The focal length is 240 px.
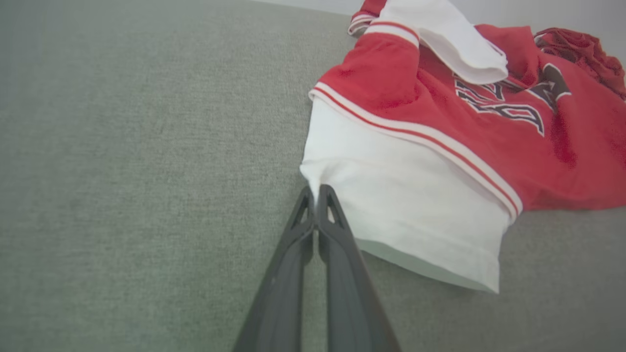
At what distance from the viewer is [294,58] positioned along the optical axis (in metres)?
0.22

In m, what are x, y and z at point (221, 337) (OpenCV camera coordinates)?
(-0.041, 0.068, 0.103)

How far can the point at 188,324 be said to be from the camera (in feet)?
0.34

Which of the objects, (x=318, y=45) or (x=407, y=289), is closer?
(x=407, y=289)

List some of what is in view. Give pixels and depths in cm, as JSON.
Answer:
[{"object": "white sleeve", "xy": [405, 220], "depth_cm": 13.6}]

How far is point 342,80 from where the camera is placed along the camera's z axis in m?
0.17

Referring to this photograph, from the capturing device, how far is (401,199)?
0.14m

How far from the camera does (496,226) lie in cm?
14.3

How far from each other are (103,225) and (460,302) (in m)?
0.20

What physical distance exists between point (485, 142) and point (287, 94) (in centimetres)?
15.0

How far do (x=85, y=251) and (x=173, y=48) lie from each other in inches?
6.75

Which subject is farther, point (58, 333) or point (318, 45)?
point (318, 45)

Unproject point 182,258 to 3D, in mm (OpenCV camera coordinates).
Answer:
(-65, 36, 115)

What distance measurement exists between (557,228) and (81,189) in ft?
1.03

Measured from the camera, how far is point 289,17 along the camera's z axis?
11.03 inches

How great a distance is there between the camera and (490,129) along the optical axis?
0.597 feet

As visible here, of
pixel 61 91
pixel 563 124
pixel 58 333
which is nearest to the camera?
pixel 58 333

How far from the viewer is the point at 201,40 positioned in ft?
0.69
